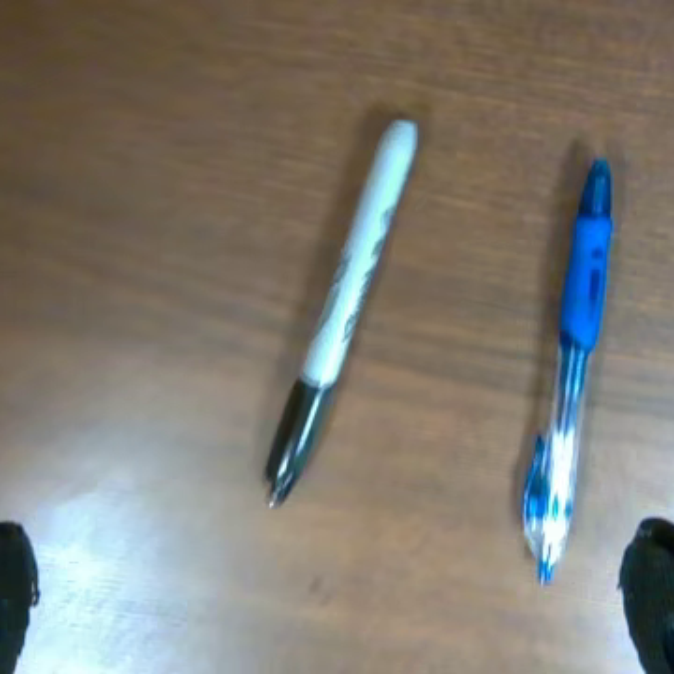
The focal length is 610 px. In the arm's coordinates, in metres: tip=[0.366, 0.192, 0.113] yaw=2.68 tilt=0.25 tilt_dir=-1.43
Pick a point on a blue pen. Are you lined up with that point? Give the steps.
Blue pen: at (547, 504)
Going straight down, the gripper lands at: (386, 353)
Error right in the picture ≈ 0.058 m
Error up in the picture ≈ -0.051 m
Picture right, in the arm's axes = (cos(yaw), sin(yaw)) = (cos(2.68), sin(2.68)) = (-0.895, 0.445)
Picture up, in the arm's axes = (-sin(yaw), cos(yaw)) = (-0.445, -0.895)
Move = error right × picture right + error up × picture up = 0.058 × (-0.895, 0.445) + (-0.051) × (-0.445, -0.895) = (-0.029, 0.071) m
Target = tip + move = (0.366, 0.192) + (-0.029, 0.071) = (0.337, 0.263) m
Length of the move = √((-0.029)² + 0.071²) = 0.077 m
Lined up (within 0.02 m)? 0.077 ≥ 0.02, so no
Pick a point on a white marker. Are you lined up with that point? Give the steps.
White marker: at (296, 433)
Going straight down, the gripper lands at: (386, 353)
Error right in the picture ≈ -0.030 m
Error up in the picture ≈ -0.029 m
Picture right, in the arm's axes = (cos(yaw), sin(yaw)) = (cos(2.68), sin(2.68)) = (-0.895, 0.445)
Picture up, in the arm's axes = (-sin(yaw), cos(yaw)) = (-0.445, -0.895)
Move = error right × picture right + error up × picture up = -0.030 × (-0.895, 0.445) + (-0.029) × (-0.445, -0.895) = (0.040, 0.013) m
Target = tip + move = (0.366, 0.192) + (0.040, 0.013) = (0.406, 0.205) m
Length of the move = √(0.040² + 0.013²) = 0.042 m
Lined up (within 0.02 m)? 0.042 ≥ 0.02, so no
